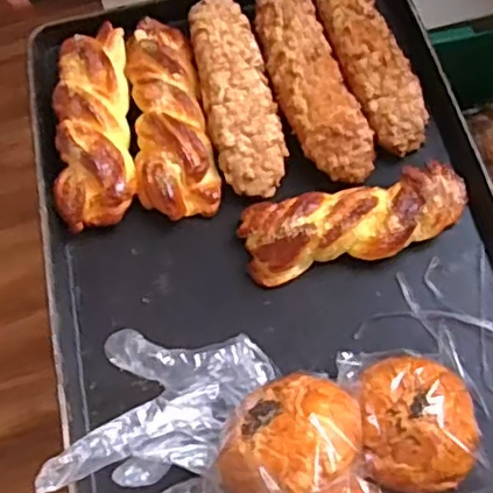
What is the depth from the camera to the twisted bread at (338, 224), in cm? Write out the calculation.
Edges: (246, 251), (467, 194)
Actual size parallel to the image plane ≈ 20.7 cm
Size in pixels = sqrt((467 - 246)^2 + (251 - 194)^2) = 228 px
Focal length ≈ 690 px
Depth = focal length * actual size / size in pixels = 690 * 20.7 / 228 = 62.6 cm
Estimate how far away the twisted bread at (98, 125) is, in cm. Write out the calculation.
Edges: (102, 24), (105, 227)
Actual size parallel to the image plane ≈ 19.6 cm
Size in pixels = sqrt((105 - 102)^2 + (227 - 24)^2) = 203 px
Depth = focal length * actual size / size in pixels = 690 * 19.6 / 203 = 66.6 cm
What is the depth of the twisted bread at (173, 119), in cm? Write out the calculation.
Edges: (159, 21), (177, 221)
Actual size parallel to the image plane ≈ 19.6 cm
Size in pixels = sqrt((177 - 159)^2 + (221 - 21)^2) = 201 px
Depth = focal length * actual size / size in pixels = 690 * 19.6 / 201 = 67.3 cm
